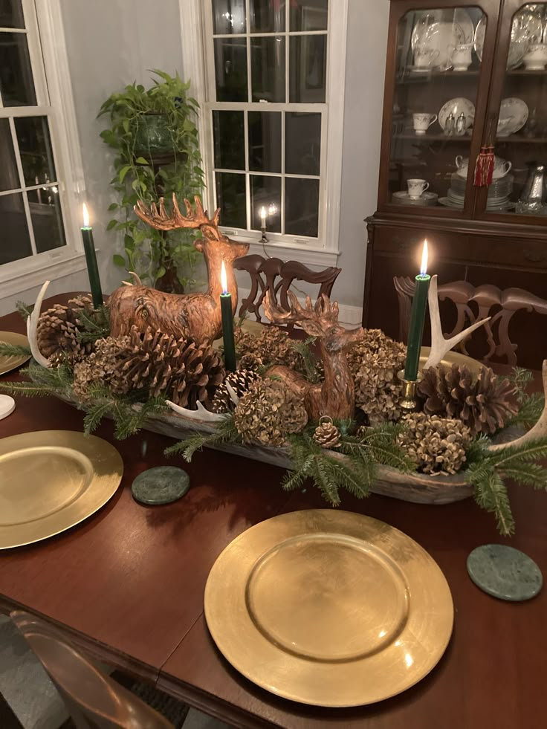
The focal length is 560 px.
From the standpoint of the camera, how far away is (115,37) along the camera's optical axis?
304 centimetres

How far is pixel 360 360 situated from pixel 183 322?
37cm

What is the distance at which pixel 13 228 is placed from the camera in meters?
2.84

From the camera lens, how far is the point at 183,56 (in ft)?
10.5

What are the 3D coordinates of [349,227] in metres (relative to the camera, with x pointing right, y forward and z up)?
(0.44, 3.20, 0.79)

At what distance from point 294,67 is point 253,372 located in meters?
2.63

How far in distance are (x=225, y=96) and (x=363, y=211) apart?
3.59 feet

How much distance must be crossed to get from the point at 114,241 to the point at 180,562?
2.81 m

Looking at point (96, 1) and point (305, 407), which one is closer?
point (305, 407)

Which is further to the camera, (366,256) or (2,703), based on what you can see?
(366,256)

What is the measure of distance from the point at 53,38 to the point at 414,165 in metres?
1.85

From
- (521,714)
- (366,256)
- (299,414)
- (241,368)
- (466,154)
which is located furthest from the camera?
(366,256)

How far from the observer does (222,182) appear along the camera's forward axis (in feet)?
11.6

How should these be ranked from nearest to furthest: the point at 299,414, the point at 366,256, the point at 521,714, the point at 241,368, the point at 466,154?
the point at 521,714, the point at 299,414, the point at 241,368, the point at 466,154, the point at 366,256

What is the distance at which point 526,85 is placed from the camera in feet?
8.05

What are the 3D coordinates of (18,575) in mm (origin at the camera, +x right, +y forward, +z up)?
(-365, 800, -302)

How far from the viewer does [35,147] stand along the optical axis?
9.29 feet

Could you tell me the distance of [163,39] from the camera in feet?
10.5

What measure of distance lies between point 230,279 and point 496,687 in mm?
801

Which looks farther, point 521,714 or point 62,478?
point 62,478

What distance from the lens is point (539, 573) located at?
30.4 inches

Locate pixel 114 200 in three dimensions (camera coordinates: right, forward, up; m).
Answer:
(-0.92, 3.26, 0.96)

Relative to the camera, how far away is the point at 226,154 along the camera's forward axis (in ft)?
11.4
